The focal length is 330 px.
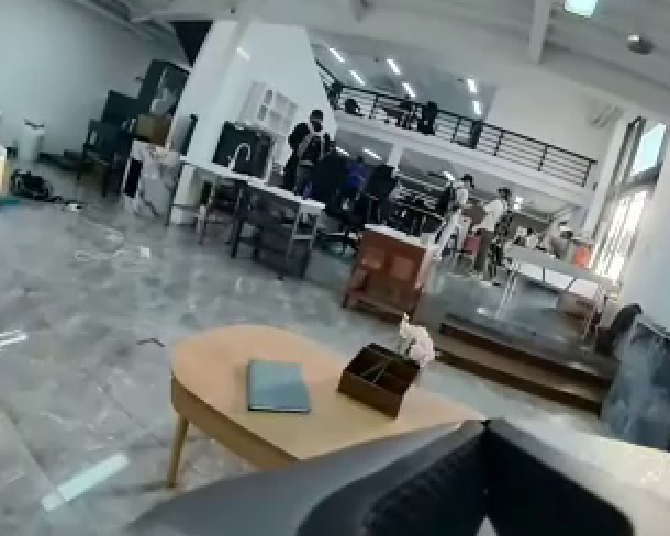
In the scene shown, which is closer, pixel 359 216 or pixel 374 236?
pixel 374 236

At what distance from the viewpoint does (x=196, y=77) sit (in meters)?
4.04

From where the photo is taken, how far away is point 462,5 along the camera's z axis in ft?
7.30

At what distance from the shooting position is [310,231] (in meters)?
3.51

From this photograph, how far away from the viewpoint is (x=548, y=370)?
7.094 feet

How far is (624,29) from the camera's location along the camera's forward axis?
1384mm

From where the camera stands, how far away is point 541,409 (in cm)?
178.1

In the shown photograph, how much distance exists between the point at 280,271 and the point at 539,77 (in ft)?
10.15

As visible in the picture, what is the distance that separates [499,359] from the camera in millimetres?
2283

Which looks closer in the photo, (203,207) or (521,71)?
(521,71)

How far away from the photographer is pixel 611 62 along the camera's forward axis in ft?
5.89

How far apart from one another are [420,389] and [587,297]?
297.9 centimetres

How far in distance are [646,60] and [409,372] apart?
2.90 metres

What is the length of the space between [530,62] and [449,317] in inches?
93.81

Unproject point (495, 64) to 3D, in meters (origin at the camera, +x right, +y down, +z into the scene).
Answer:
(1.291, -1.859, 2.417)

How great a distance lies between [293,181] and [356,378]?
3292 millimetres

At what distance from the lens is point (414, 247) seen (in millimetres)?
2644

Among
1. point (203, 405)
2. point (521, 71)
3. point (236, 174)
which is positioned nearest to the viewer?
point (203, 405)

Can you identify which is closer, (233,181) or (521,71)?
(521,71)

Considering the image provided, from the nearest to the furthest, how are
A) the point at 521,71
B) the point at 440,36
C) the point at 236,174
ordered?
the point at 521,71 → the point at 440,36 → the point at 236,174

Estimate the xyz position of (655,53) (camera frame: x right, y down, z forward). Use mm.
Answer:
(2180, -1660, 1365)

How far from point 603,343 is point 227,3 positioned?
5.74 meters

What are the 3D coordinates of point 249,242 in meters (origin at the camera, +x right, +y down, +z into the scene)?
(-0.909, -0.259, 3.715)
